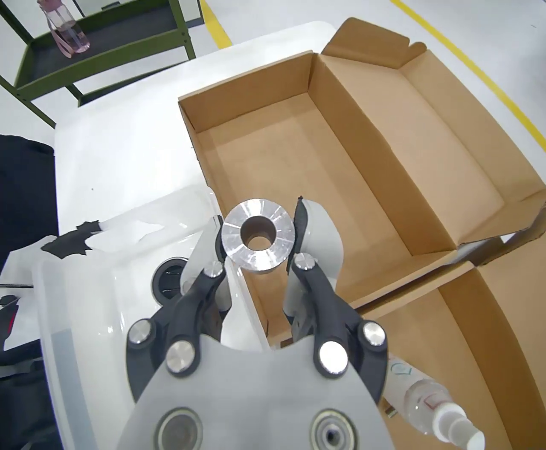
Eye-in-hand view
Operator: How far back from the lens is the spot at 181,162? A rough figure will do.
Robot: 32 cm
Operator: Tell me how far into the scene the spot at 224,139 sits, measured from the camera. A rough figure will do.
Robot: 33 cm
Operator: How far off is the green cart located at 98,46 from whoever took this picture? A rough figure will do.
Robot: 72 cm
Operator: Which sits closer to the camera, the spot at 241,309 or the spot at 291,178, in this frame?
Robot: The spot at 241,309
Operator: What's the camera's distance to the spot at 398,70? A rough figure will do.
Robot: 35 cm
